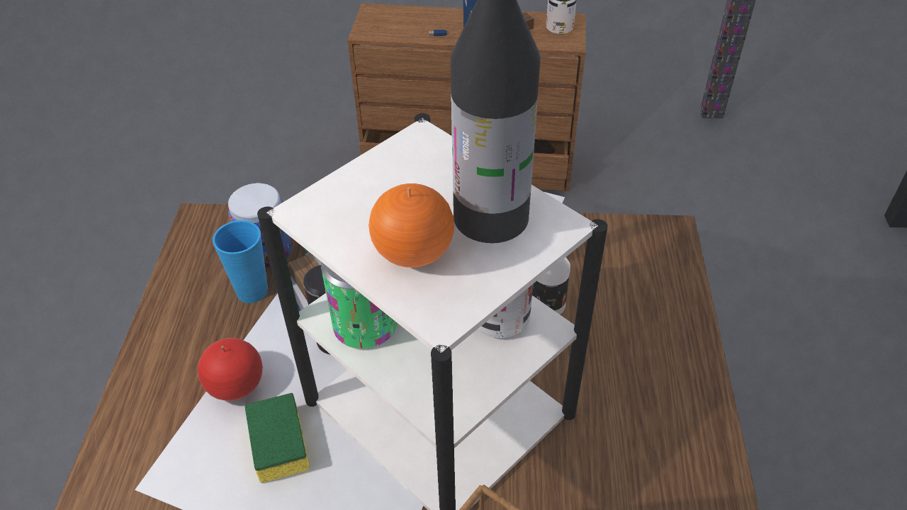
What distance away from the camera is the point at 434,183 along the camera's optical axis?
2.835ft

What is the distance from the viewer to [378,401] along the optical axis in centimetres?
107.2

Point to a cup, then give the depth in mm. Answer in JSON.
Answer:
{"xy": [244, 262], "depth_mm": 1133}

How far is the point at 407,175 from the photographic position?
873 mm

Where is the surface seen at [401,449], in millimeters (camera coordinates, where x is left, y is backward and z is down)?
(65, -1023, 242)

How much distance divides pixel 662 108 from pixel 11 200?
6.499ft

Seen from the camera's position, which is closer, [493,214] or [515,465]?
[493,214]

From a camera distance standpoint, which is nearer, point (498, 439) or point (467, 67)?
point (467, 67)

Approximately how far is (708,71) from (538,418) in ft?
6.693

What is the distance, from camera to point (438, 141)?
91.2 centimetres

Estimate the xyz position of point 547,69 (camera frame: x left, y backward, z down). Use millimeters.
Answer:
(-235, -2054, -466)

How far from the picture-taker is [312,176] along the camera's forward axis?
2.413 m

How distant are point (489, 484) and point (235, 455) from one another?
0.320 metres

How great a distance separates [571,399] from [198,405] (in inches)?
19.20

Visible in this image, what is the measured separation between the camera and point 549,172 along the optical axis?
2.226 meters

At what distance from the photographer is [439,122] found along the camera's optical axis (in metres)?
2.215

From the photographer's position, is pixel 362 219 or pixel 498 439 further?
pixel 498 439

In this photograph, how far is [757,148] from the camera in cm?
247.5
